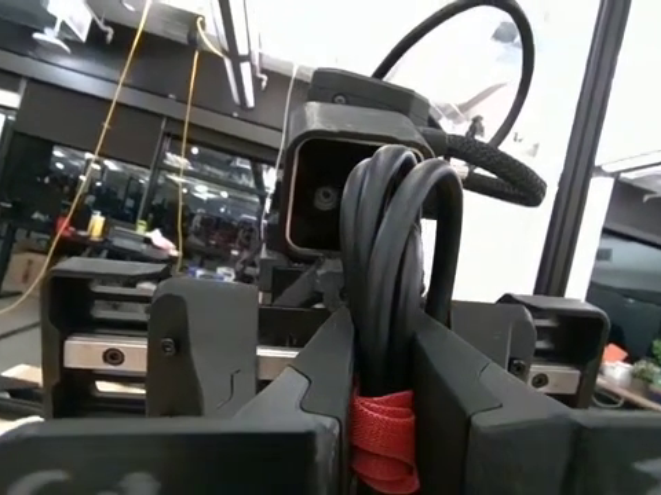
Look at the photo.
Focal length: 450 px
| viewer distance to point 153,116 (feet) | 15.1 |
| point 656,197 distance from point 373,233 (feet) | 21.0 |
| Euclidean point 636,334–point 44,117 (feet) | 22.1 |
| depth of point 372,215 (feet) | 0.3 |
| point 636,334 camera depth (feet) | 16.1 |
